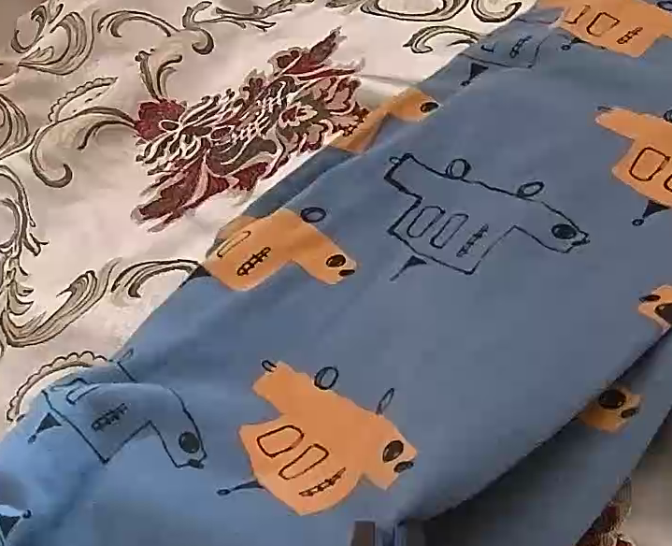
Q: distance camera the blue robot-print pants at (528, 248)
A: 23.8 cm
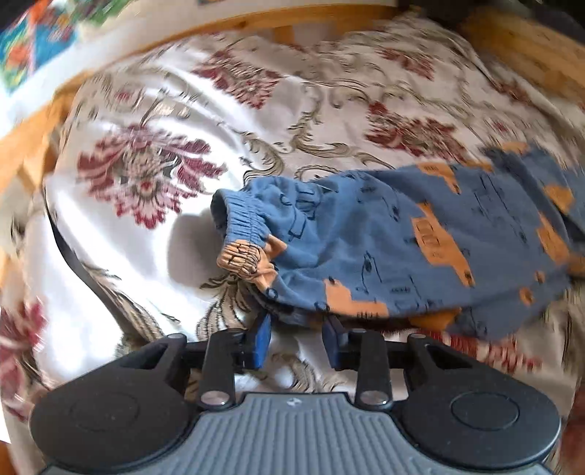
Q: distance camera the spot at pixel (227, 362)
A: 7.7 cm
